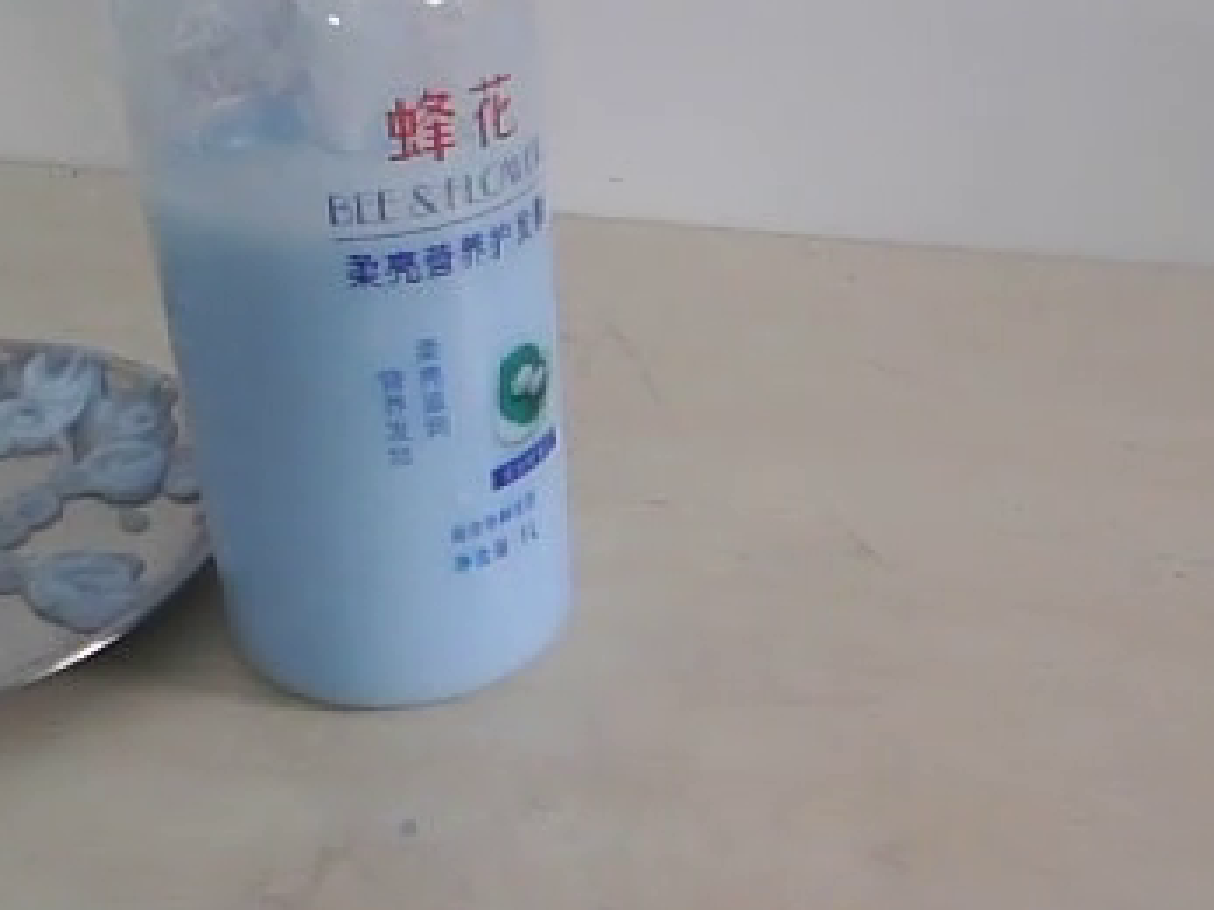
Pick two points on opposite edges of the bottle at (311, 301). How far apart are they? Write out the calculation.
Physical size ~ 8.5 cm
Edges: (166, 314), (553, 282)
Apparent size = sqrt((553 - 166)**2 + (314 - 282)**2) = 388 px
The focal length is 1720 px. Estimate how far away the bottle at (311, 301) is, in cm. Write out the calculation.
Depth = focal length * physical size / apparent size = 1720 * 8.5 / 388 = 37.7 cm
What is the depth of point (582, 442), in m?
0.532
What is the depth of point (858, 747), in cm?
41.1
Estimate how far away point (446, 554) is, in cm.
40.5
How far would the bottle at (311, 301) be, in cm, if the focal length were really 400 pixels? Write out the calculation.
Depth = focal length * physical size / apparent size = 400 * 8.5 / 388 = 8.8 cm
